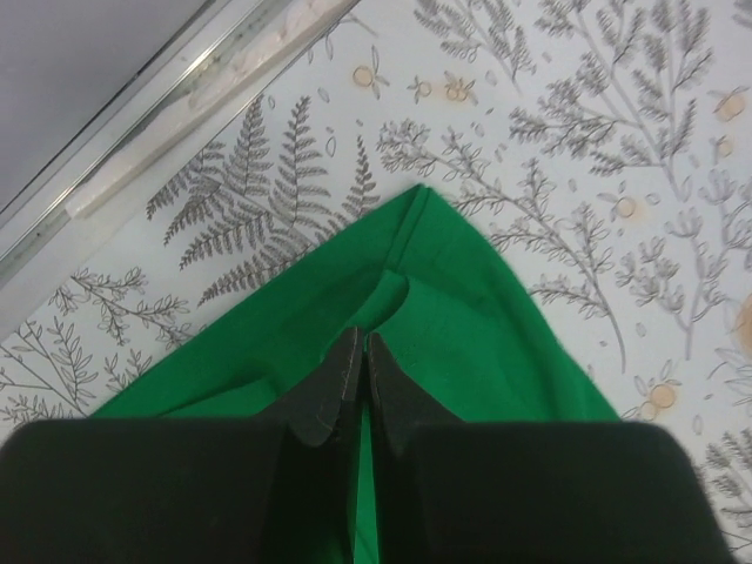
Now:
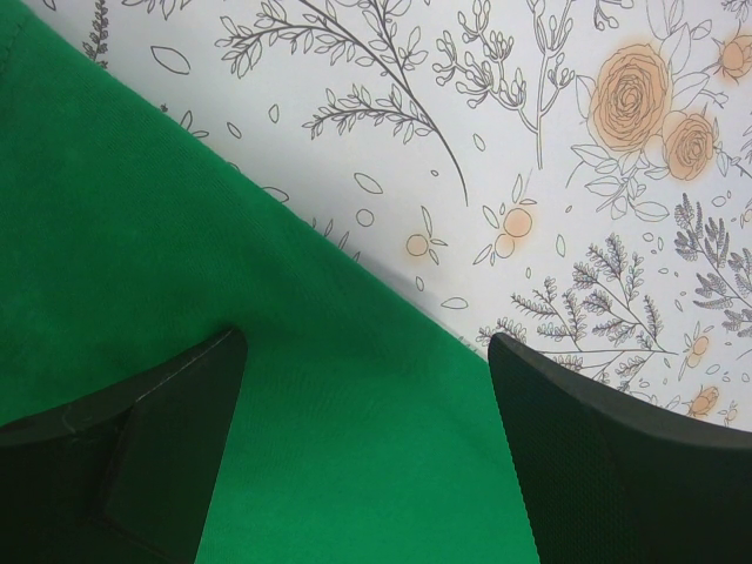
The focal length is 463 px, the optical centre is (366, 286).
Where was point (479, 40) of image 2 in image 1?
[653, 262]
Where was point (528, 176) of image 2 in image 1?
[676, 363]
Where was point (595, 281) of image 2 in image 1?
[727, 465]
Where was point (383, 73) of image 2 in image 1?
[581, 272]
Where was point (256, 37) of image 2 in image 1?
[507, 237]
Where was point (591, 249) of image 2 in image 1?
[726, 436]
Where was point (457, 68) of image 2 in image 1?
[633, 278]
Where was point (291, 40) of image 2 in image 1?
[527, 242]
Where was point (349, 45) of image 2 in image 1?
[562, 251]
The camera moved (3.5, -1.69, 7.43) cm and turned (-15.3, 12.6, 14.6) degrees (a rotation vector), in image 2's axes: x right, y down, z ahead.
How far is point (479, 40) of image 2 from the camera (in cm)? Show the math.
Match in image 1: (653, 262)
Lens distortion: small
Without the rotation = (653, 262) rotated by (15.3, -12.6, -14.6) degrees = (512, 85)
Parallax in y = 85 - 40 = 45 px
Pixels from centre = 85 - 286 = -201 px
Depth = (focal length * move down - pixels from centre * move ahead) / parallax = (463 * (-1.69) - (-201) * 7.43) / 45 = (-782.47 - (-1493.43)) / 45 = 710.96 / 45 = 15.8 cm
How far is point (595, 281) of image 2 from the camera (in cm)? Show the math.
Match in image 1: (727, 465)
Lens distortion: small
Without the rotation = (727, 465) rotated by (15.3, -12.6, -14.6) degrees = (589, 253)
Parallax in y = 253 - 281 = -28 px
Pixels from centre = 253 - 286 = -33 px
Depth = (focal length * move down - pixels from centre * move ahead) / parallax = (463 * (-1.69) - (-33) * 7.43) / (-28) = (-782.47 - (-245.19)) / (-28) = -537.28 / (-28) = 19.2 cm
